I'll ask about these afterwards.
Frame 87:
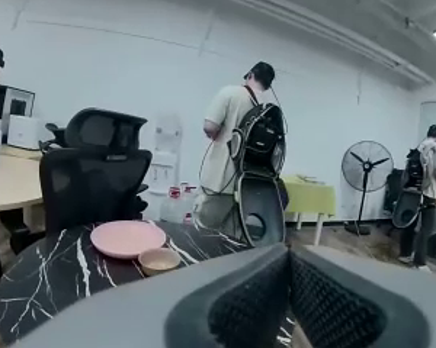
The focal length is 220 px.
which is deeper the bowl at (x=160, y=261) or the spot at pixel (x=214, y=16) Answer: The spot at pixel (x=214, y=16)
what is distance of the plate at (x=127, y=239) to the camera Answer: 79 cm
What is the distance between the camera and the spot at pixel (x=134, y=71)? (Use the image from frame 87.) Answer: 243 cm
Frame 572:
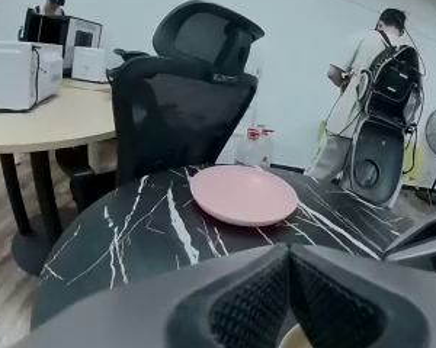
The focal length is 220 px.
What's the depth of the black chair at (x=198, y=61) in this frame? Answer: 52 cm
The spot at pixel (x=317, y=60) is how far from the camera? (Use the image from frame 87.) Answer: 261 cm
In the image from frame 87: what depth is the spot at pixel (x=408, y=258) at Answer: 192 cm
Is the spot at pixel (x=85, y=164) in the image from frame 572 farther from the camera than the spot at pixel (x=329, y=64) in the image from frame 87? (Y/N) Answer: N
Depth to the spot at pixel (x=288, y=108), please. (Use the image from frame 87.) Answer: 268 cm
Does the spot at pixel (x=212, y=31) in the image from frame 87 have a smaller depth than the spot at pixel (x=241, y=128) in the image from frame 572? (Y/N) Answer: N
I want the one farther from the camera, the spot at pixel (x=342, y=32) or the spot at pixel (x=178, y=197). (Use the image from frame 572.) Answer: The spot at pixel (x=342, y=32)
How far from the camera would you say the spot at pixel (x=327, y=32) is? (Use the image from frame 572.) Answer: 180 cm
